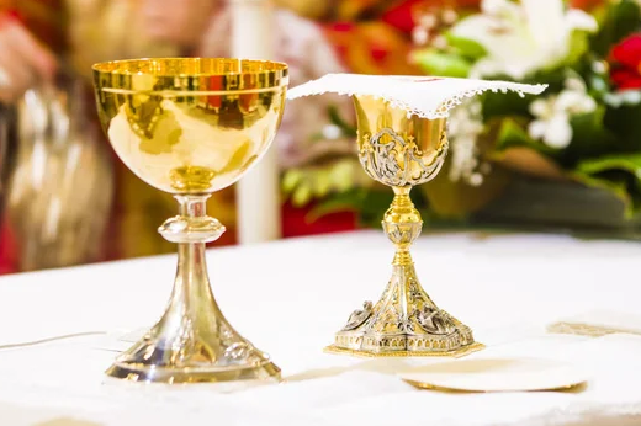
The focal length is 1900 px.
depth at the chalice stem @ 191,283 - 1.234 meters
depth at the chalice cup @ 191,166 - 1.212 meters
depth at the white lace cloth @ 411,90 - 1.301 meters
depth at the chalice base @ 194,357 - 1.219 meters
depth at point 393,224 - 1.325 meters
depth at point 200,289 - 1.236 meters
